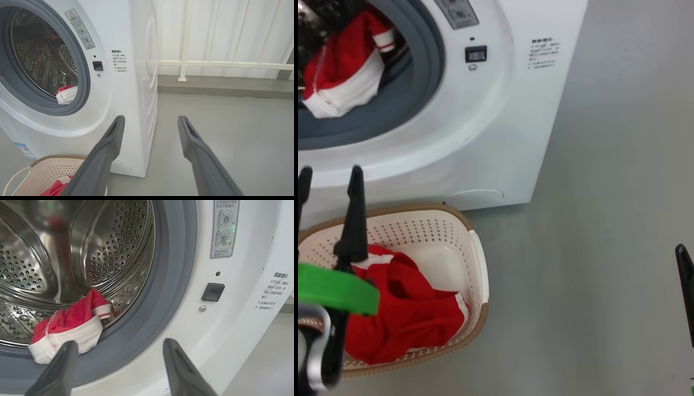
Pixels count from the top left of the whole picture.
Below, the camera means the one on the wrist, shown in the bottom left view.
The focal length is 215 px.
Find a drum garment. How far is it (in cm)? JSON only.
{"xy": [69, 324], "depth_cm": 28.8}
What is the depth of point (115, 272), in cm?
56.1
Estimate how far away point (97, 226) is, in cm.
50.6
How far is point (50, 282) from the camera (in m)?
0.57
